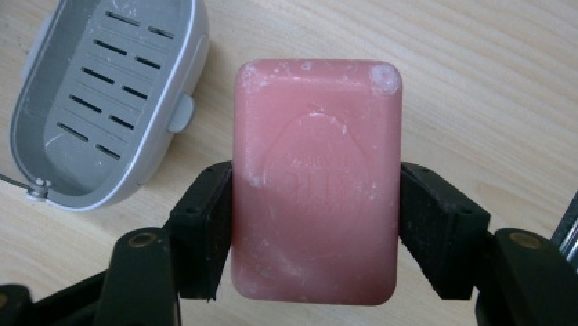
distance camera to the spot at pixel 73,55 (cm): 16.6
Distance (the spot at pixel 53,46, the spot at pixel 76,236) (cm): 11.5
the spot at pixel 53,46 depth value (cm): 15.8
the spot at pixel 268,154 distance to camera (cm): 8.2
